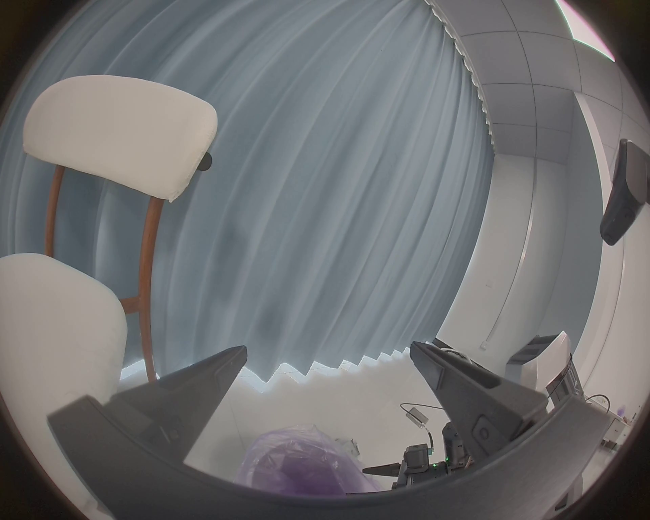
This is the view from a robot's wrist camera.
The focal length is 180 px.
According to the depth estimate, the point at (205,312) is 0.47 m from the camera.
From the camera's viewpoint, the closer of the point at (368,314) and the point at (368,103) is the point at (368,103).
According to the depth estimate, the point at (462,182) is 1.04 m from the camera.
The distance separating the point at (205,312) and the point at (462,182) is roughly 1.69 m.
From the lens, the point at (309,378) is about 0.77 m away.
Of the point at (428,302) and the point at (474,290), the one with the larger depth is the point at (474,290).
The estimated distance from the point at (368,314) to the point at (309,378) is 0.45 m.
